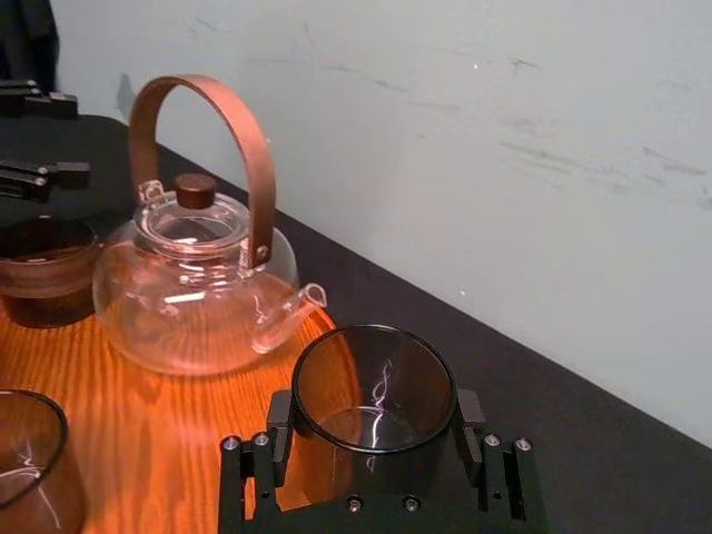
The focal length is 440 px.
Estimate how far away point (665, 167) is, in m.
0.300
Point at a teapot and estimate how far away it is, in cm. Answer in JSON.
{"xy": [196, 294], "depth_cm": 27.7}
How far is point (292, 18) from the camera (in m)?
0.464
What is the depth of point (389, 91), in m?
0.416
